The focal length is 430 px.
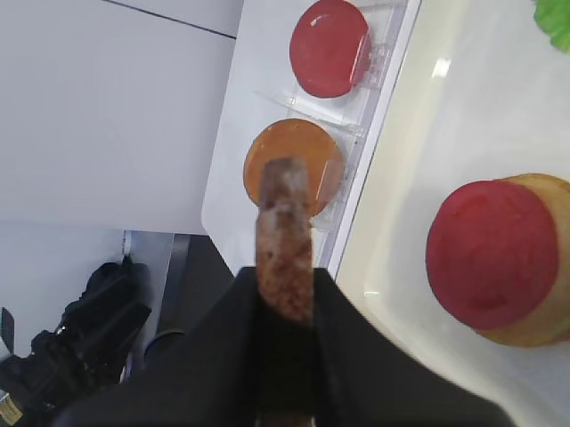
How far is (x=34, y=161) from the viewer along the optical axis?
75.2 cm

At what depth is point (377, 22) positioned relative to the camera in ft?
1.344

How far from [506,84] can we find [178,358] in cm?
27.8

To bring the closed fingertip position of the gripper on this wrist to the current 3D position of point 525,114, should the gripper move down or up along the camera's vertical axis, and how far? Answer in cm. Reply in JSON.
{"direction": "up", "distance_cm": 7.7}

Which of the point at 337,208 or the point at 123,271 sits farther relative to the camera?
the point at 123,271

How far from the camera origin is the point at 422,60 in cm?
33.3

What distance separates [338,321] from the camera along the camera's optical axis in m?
0.087

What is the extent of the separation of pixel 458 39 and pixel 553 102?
9.6 centimetres

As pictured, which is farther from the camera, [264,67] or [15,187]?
[15,187]

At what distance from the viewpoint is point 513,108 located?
0.272m

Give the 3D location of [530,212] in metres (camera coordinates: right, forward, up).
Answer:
(0.127, 0.229, -0.006)

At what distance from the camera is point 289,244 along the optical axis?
100mm

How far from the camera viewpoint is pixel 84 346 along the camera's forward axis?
428 mm

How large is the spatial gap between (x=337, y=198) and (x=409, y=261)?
10.9 cm

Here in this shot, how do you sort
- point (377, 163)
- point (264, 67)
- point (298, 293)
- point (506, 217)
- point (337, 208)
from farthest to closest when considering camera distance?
point (264, 67) → point (337, 208) → point (377, 163) → point (506, 217) → point (298, 293)

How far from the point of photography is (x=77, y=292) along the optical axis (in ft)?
4.864

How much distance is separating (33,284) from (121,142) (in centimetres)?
89.6

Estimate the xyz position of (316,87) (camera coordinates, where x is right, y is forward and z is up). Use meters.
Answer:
(0.026, 0.395, 0.102)

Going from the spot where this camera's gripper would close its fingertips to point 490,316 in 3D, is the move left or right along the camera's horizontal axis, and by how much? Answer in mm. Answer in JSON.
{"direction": "right", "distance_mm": 111}

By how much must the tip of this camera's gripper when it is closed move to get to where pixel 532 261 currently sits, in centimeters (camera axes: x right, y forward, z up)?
(12.6, 10.3, -0.7)

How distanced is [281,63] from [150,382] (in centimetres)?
57.3

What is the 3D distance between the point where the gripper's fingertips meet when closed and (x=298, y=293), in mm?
24

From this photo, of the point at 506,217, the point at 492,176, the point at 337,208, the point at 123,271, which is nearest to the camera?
the point at 506,217

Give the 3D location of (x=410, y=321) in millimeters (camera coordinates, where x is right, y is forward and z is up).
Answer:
(92, 329, -92)

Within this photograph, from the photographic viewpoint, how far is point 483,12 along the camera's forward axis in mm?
303

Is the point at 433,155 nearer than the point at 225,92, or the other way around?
the point at 433,155

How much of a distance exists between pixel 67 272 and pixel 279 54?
1195 millimetres
